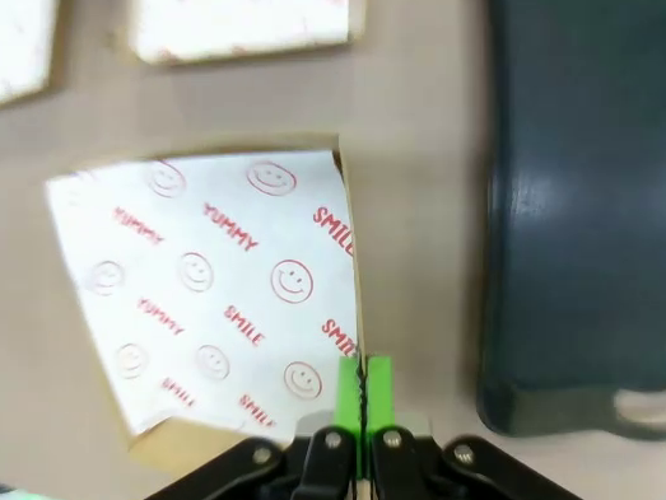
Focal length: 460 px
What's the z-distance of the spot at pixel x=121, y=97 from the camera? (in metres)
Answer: 0.257 metres
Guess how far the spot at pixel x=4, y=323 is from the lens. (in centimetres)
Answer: 28.9 centimetres
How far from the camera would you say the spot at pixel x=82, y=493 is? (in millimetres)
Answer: 309 millimetres
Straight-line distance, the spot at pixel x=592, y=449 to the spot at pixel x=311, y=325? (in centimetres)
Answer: 25.1 centimetres
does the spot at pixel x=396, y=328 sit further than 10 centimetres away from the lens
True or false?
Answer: true
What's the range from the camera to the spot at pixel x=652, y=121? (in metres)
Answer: 0.228 metres
